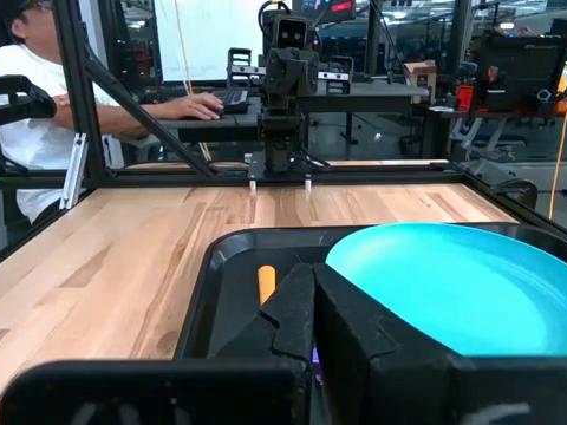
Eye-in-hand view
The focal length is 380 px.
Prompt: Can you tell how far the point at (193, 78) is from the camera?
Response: Roughly 2.99 metres from the viewpoint.

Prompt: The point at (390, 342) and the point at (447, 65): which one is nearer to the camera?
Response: The point at (390, 342) is closer.

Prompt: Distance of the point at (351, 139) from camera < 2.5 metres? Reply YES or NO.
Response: NO

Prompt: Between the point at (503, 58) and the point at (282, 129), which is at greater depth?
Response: The more distant is the point at (503, 58).

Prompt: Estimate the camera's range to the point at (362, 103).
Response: Looks like 1.09 metres.

